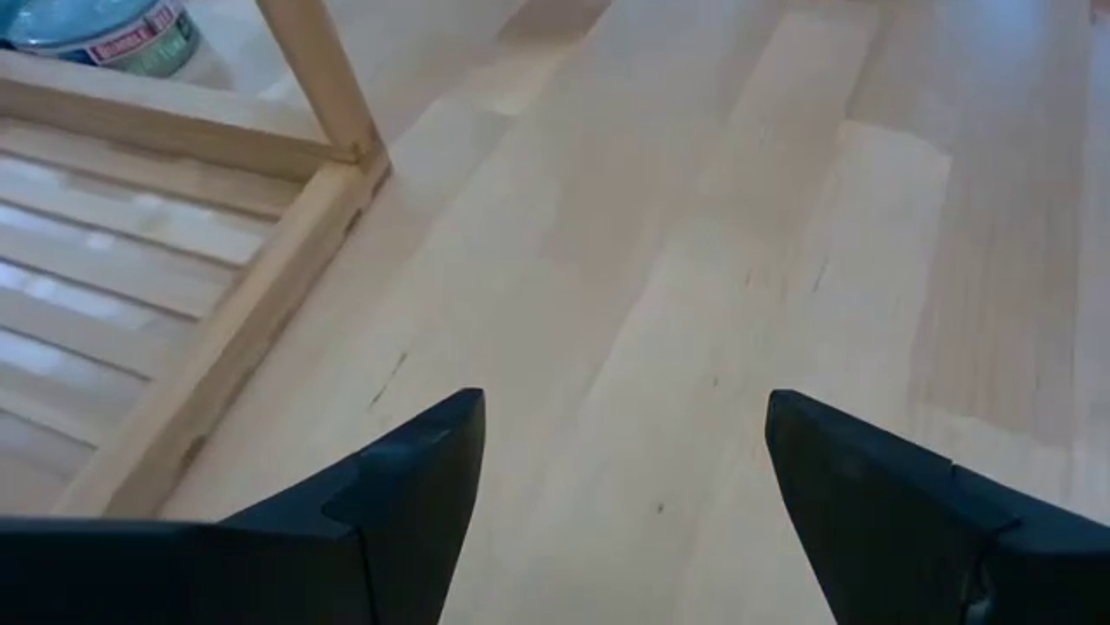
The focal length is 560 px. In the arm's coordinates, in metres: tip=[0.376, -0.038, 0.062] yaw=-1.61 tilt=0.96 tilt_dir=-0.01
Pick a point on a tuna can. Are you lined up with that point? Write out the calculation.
Tuna can: at (129, 35)
Where the gripper would land, going straight down: (603, 513)
Error right in the picture ~ -0.234 m
Error up in the picture ~ 0.236 m
Picture right, in the arm's axes = (cos(yaw), sin(yaw)) = (cos(-1.61), sin(-1.61)) = (-0.039, -0.999)
Picture up, in the arm's axes = (-sin(yaw), cos(yaw)) = (0.999, -0.039)
Move = error right * picture right + error up * picture up = -0.234 * (-0.039, -0.999) + 0.236 * (0.999, -0.039) = (0.245, 0.225) m
New position = tip + move = (0.376, -0.038) + (0.245, 0.225) = (0.621, 0.187) m
Length of the move = sqrt(0.245**2 + 0.225**2) = 0.333 m
Lined up (within 0.02 m)? 0.333 >= 0.02, so no
